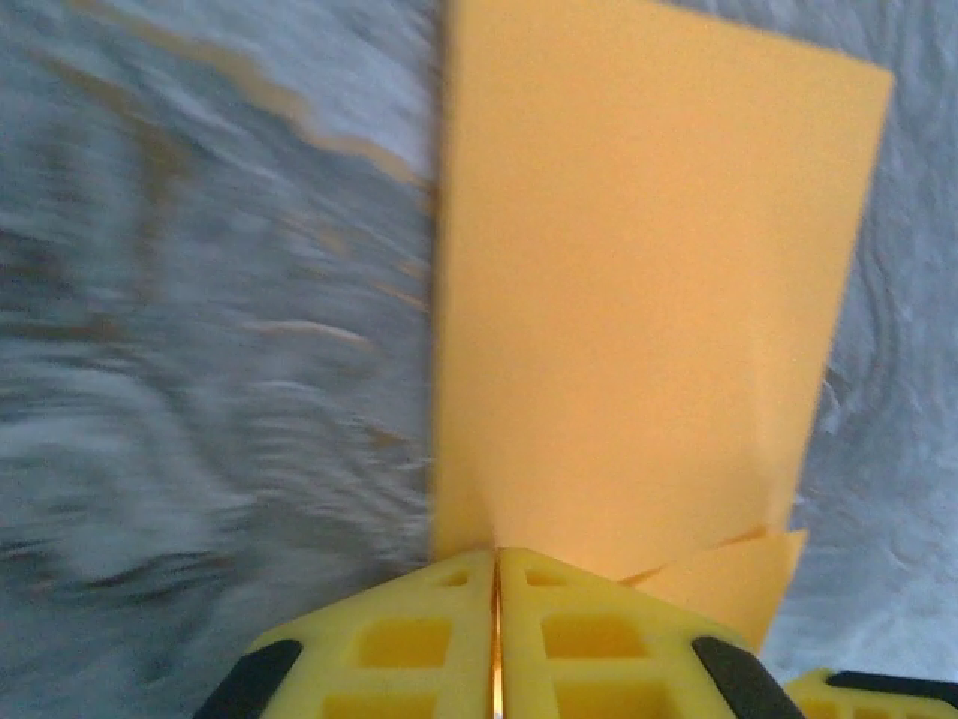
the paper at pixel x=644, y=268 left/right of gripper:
right
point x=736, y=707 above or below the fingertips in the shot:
below
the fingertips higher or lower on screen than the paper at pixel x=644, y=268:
lower
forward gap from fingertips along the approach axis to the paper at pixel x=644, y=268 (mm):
25
